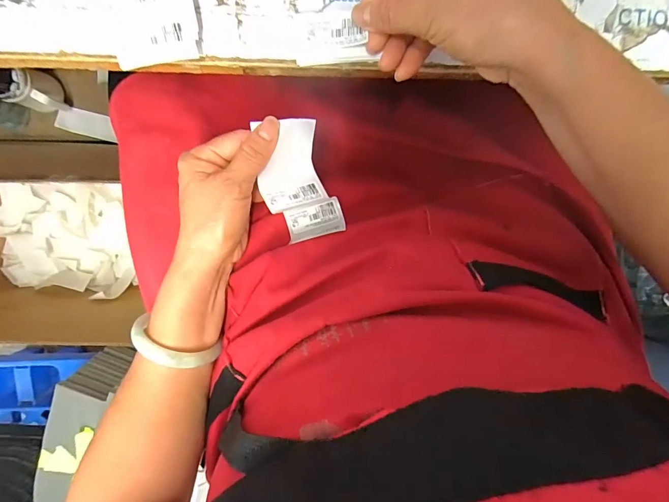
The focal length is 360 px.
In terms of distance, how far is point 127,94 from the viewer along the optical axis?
335mm

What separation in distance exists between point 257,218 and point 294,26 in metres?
0.157

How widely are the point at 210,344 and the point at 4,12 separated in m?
0.275

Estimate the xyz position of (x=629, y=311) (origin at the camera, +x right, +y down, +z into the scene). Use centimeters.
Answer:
(25.1, 5.1, 30.8)

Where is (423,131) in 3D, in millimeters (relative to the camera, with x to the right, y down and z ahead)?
(96, -129, 392)

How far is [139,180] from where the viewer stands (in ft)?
1.138

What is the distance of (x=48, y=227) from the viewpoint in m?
0.906

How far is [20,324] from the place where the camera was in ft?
2.887

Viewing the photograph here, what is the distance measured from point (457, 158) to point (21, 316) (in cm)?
105.4

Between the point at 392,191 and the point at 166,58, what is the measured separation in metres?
0.217

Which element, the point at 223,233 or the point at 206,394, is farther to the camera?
the point at 206,394

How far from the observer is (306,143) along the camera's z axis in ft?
0.889

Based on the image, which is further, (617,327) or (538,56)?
(617,327)

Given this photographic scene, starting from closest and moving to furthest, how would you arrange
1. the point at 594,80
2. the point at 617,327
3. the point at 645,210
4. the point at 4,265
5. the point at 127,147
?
the point at 594,80 → the point at 645,210 → the point at 617,327 → the point at 127,147 → the point at 4,265

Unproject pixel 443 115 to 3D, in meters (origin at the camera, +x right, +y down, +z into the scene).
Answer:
(0.118, -0.147, 0.390)

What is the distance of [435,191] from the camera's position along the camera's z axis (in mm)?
352

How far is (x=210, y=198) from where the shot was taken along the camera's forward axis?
261mm

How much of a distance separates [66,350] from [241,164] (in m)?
1.105

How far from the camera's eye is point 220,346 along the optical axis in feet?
0.976

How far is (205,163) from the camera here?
0.896 ft

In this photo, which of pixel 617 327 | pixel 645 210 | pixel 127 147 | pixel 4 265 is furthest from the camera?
pixel 4 265

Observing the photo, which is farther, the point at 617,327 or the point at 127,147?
the point at 127,147

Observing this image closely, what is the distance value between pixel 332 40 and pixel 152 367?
274mm
